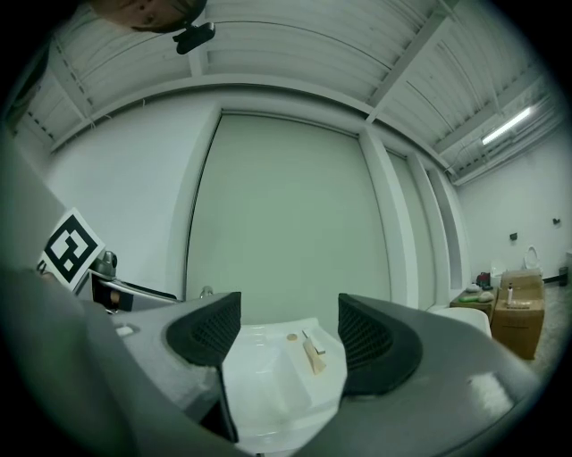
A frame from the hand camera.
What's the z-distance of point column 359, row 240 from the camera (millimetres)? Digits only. 933
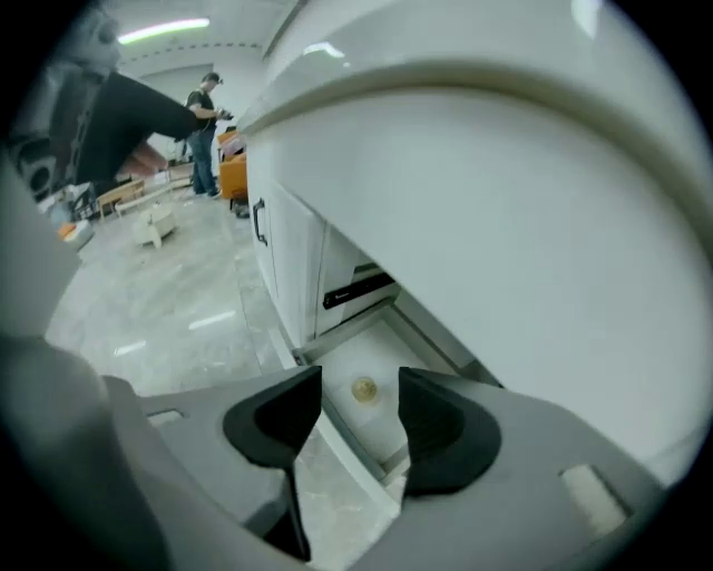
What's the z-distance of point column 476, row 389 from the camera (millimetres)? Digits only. 51
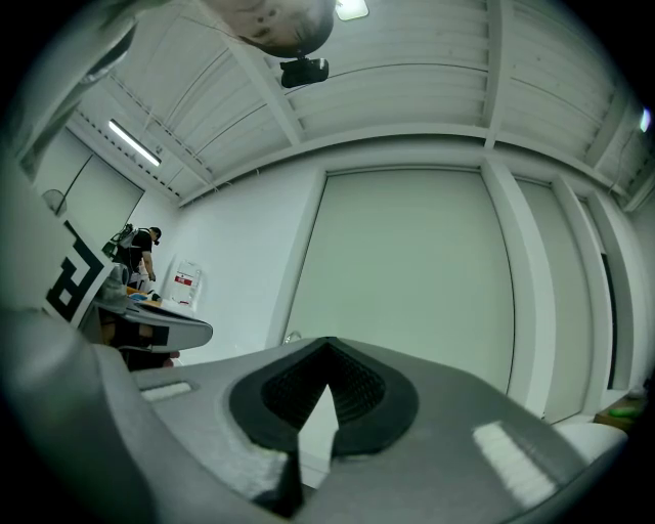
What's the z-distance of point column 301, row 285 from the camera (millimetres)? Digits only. 1092
